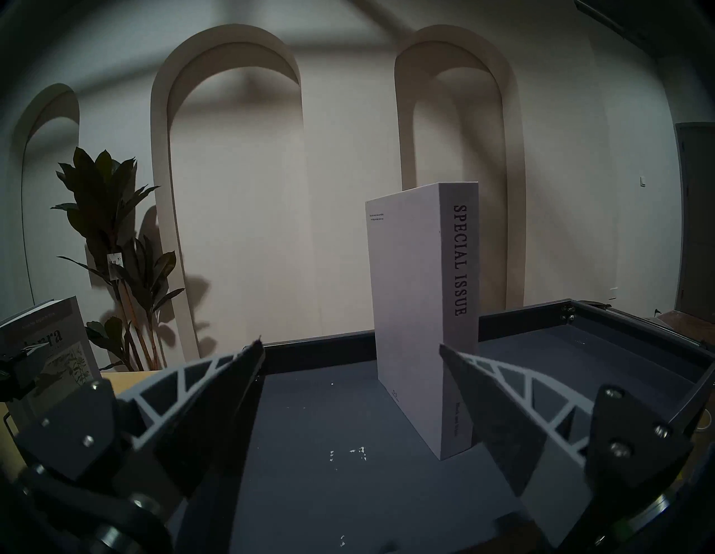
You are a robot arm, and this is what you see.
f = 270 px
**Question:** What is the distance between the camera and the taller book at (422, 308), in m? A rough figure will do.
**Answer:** 0.26

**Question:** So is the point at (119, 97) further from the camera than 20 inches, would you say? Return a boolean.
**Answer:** true

